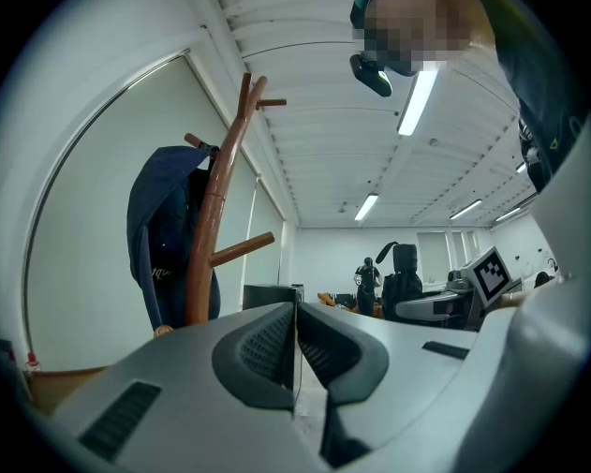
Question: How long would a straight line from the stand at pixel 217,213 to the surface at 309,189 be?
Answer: I'd say 3.08 m.

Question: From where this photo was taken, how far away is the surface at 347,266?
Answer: About 4.10 m.

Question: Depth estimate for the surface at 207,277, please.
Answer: 0.16 m.

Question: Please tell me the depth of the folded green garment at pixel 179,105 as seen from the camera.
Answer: I'd need a view that shows the folded green garment, and this one doesn't.

